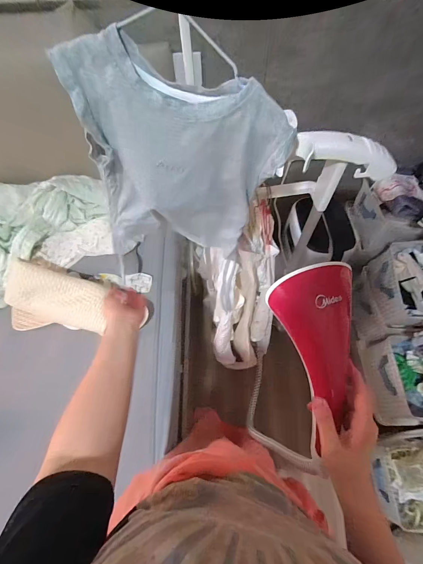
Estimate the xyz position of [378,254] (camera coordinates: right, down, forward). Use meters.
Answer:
(0.677, -0.113, 1.137)

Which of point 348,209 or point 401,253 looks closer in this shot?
point 401,253

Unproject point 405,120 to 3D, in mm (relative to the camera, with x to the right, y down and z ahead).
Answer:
(755, -628, 1093)

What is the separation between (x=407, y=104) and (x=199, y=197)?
1.08 metres

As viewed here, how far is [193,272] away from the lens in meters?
1.36

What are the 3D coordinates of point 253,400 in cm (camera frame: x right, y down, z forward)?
(16.6, 46.6, 110.5)

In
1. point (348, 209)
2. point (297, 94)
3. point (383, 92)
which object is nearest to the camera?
point (297, 94)

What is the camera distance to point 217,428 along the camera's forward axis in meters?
1.08

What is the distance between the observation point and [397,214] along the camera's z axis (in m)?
1.06

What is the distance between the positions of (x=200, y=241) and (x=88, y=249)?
0.55 m

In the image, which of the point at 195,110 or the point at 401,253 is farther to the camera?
the point at 401,253

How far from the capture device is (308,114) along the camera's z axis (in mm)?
1001

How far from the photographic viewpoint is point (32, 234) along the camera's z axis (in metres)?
0.95

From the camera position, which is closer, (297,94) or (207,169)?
(207,169)

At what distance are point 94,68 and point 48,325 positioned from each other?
34.01 inches

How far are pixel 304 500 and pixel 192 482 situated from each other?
0.786 ft

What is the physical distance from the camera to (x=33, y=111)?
1.25 meters

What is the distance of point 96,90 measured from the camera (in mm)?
371

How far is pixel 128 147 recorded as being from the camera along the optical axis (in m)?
0.43

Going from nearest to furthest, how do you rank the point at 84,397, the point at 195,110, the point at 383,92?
1. the point at 195,110
2. the point at 84,397
3. the point at 383,92

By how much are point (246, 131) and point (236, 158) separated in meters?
0.05

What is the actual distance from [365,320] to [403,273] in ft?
0.88

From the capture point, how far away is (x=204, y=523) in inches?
10.67
